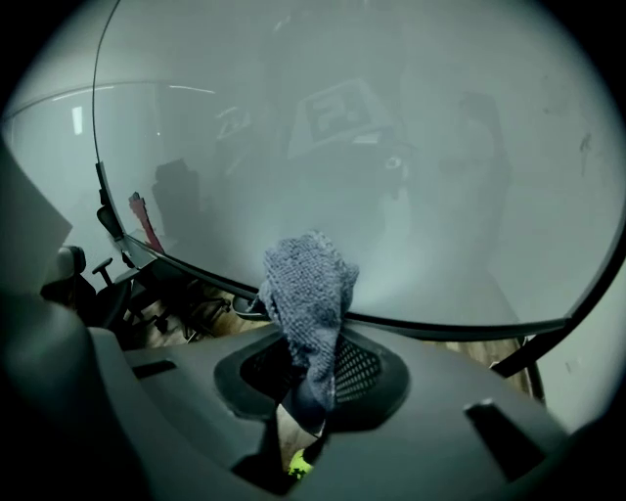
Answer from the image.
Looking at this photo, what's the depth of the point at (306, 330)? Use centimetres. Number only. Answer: 8
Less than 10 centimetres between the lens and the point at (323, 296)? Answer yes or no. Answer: yes
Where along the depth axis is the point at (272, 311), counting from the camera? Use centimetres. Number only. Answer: 8
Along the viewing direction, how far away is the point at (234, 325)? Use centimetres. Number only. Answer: 77
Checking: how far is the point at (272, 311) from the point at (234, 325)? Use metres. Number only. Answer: 0.92
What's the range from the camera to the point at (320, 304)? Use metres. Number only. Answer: 0.08
